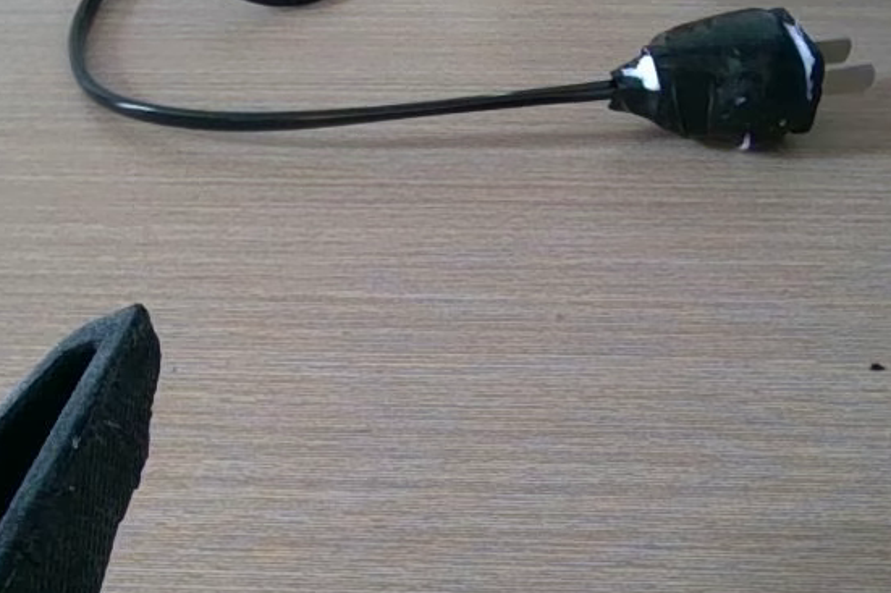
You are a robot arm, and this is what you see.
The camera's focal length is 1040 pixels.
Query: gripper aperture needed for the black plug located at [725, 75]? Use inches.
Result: 1.1 inches wide.
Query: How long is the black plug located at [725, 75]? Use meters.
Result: My estimate is 0.059 meters.
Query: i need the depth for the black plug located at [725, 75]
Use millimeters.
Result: Approximately 222 millimeters.
